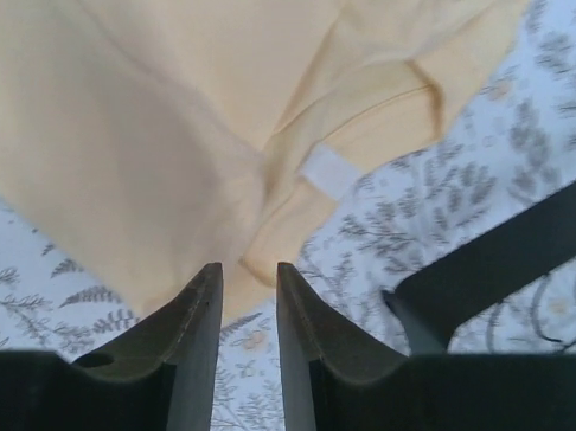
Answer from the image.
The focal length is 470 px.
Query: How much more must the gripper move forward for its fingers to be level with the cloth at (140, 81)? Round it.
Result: around 0.10 meters
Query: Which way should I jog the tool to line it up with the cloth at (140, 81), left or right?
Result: left
